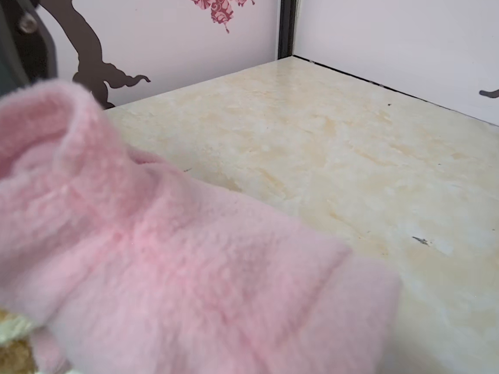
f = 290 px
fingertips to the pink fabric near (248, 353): 0.038 meters.
